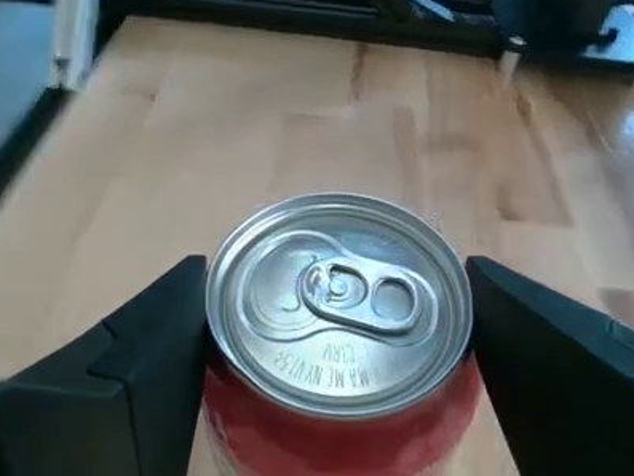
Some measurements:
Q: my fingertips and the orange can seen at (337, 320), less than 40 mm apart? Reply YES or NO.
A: YES
